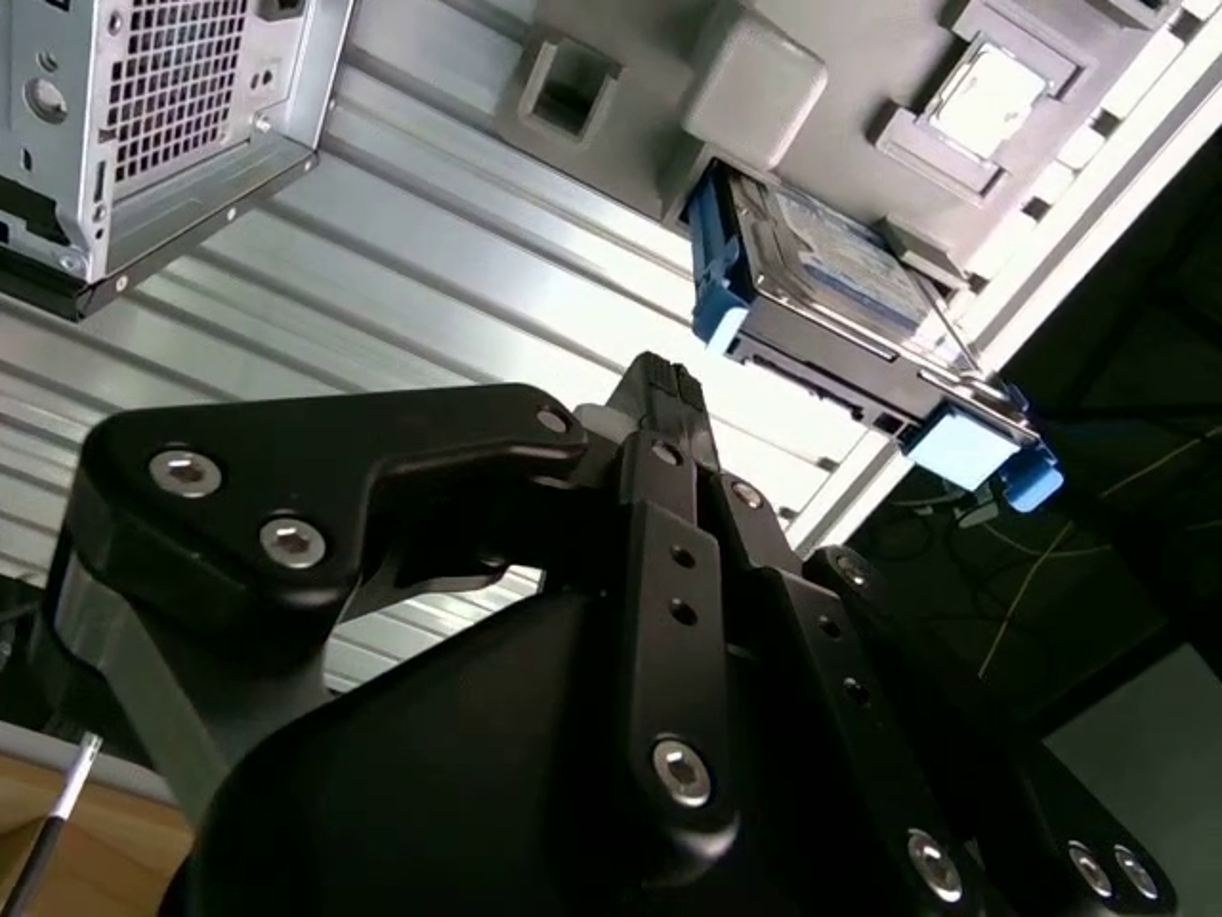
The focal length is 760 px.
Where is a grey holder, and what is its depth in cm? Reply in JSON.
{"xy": [764, 86], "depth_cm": 18.2}
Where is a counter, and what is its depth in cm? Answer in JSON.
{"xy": [438, 249], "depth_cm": 36.2}
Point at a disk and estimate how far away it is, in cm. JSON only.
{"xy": [837, 260], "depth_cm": 26.2}
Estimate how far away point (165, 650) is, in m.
0.068
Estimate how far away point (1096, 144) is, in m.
0.319
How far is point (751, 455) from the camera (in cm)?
41.9
